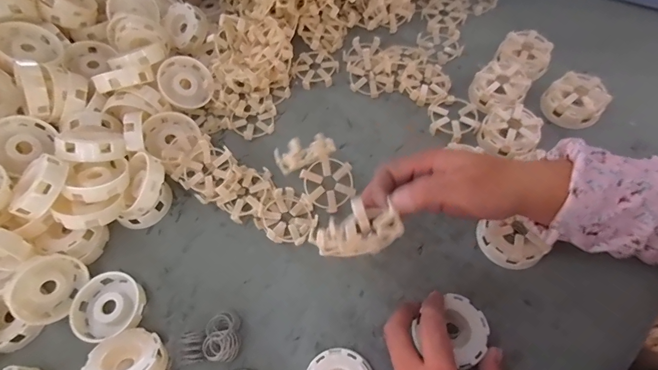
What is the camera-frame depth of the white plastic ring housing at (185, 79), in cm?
47.6
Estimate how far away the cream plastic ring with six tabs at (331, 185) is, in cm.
41.7
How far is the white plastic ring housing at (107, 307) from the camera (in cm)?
38.5
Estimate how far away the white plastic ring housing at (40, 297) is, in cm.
37.9
